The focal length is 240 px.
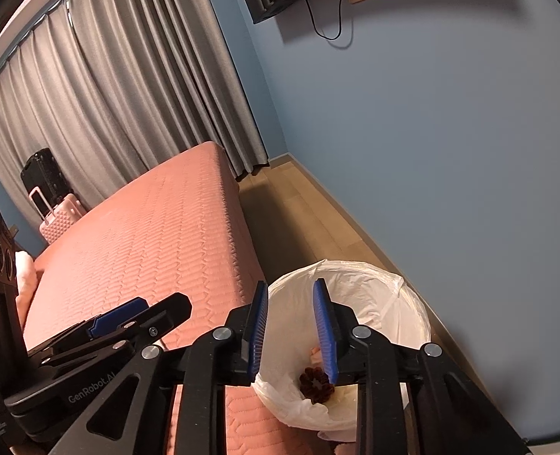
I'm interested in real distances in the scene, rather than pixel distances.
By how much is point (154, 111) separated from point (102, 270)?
1213mm

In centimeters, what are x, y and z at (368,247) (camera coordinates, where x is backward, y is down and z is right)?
(-99.2, 8.9, 39.1)

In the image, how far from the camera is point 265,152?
5.844ft

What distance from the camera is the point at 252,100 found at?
1.514 metres

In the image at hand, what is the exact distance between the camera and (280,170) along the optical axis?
174.3cm

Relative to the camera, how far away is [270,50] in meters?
1.029

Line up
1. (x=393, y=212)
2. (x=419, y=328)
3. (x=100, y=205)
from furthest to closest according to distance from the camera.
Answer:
(x=100, y=205), (x=393, y=212), (x=419, y=328)

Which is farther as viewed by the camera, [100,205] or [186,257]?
[100,205]

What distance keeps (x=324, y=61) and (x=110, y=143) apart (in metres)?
1.552

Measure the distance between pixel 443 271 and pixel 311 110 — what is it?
33.25 inches

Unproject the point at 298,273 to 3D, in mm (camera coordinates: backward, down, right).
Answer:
(-364, 71, 29)

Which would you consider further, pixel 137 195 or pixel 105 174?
pixel 105 174

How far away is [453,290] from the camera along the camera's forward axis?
20.61 inches

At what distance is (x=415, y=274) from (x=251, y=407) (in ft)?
2.287

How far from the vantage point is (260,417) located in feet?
0.774

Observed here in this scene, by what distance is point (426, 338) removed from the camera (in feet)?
0.743

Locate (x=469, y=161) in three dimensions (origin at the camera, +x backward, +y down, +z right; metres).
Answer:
(-0.335, -0.131, 0.364)

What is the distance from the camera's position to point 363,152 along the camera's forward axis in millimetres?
736

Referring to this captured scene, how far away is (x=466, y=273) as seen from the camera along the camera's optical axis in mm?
454

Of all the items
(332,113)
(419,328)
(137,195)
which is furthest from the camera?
(137,195)

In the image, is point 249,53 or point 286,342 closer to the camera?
point 286,342

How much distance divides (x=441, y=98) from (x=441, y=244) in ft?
1.235

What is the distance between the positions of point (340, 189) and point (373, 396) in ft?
3.663
